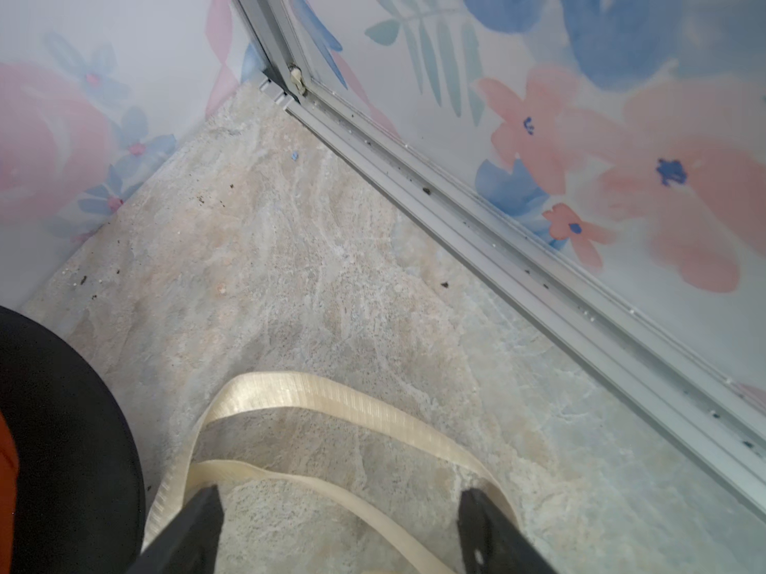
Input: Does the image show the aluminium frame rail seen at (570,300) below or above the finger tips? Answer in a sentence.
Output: In the image, the aluminium frame rail seen at (570,300) is above the finger tips.
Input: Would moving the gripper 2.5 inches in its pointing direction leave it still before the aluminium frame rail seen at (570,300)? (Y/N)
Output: Y
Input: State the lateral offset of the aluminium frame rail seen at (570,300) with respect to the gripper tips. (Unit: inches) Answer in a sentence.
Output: That's 5.8 inches to the right.
